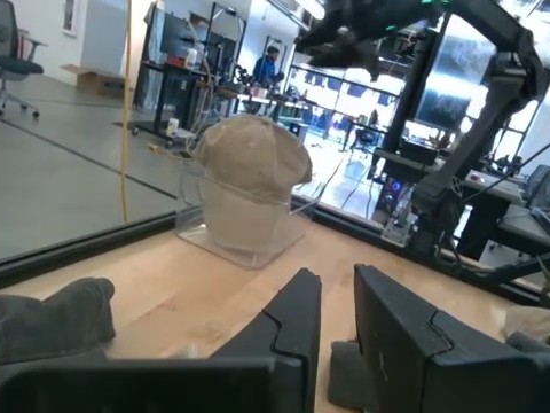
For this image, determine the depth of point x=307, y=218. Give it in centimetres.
65 centimetres.
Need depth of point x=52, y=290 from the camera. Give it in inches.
15 inches.
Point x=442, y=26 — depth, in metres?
1.05 metres.
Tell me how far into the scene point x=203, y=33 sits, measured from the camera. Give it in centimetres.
499 centimetres.
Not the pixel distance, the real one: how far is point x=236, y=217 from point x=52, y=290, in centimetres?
23 centimetres.
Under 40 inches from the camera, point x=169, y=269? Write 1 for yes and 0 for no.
1
